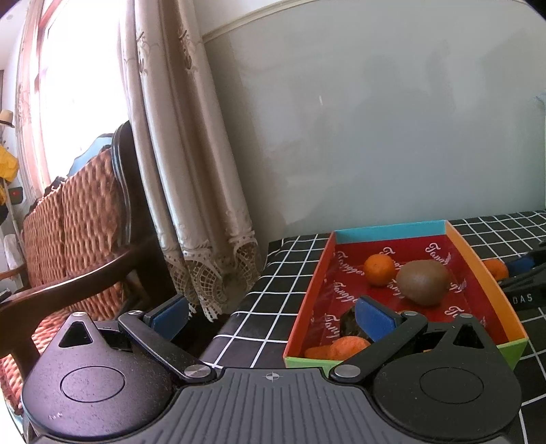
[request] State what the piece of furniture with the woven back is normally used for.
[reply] Sitting on
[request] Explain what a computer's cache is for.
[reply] A cache keeps frequently used data close at hand so that it can be accessed faster.
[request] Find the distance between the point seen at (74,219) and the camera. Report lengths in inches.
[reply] 26.7
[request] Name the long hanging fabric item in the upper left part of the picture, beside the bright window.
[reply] A beige curtain
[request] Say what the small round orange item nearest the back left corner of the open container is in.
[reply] The box with the red inside
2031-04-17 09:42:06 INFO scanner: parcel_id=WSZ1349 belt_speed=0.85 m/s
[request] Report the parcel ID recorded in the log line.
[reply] The parcel ID is WSZ1349.
